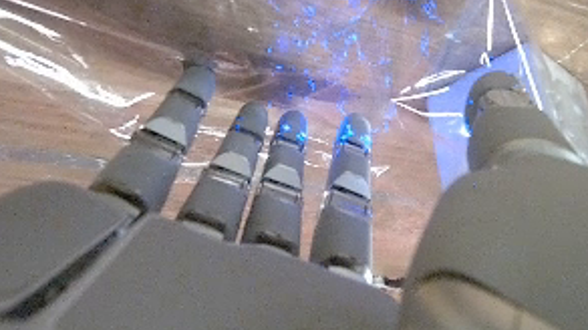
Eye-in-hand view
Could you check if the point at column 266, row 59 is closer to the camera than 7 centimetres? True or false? false
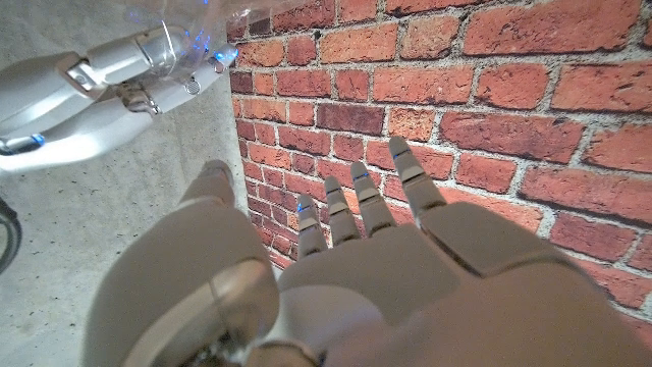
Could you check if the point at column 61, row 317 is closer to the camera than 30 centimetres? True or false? false
